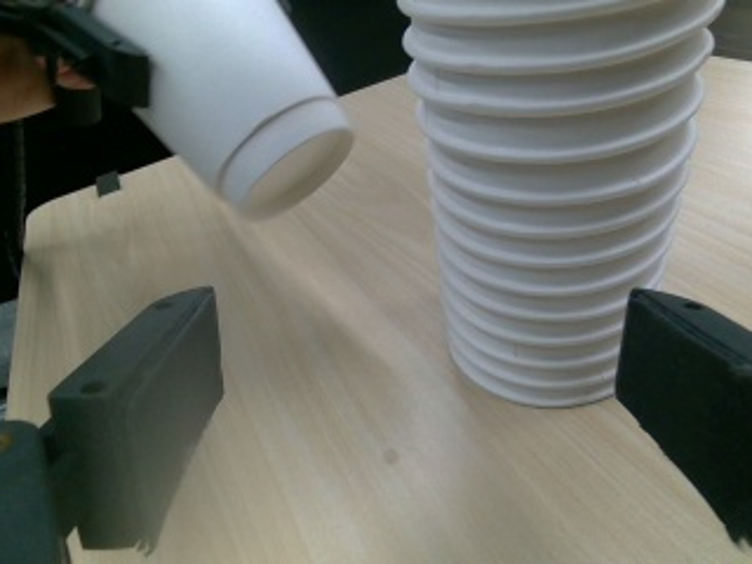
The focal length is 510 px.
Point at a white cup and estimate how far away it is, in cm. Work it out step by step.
Pixel: (243, 111)
Edge pixels: (152, 129), (297, 37)
Apparent size = √((297 − 152)² + (129 − 37)²) = 172 px
Actual size ≈ 6.8 cm
Depth = focal length × actual size / apparent size = 510 × 6.8 / 172 = 20.2 cm
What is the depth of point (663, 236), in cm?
16.8
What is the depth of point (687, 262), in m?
0.256
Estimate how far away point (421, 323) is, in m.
0.255
